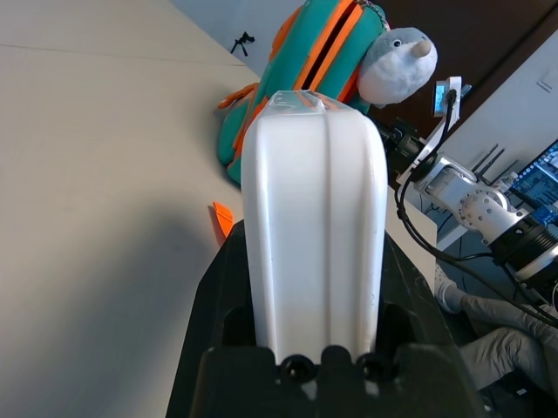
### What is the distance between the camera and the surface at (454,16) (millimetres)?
2002

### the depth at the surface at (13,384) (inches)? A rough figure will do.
7

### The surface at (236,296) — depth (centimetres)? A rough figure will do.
8

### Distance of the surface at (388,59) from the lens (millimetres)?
333

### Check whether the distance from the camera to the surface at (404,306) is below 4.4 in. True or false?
True.

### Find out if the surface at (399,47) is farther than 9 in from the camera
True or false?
True.

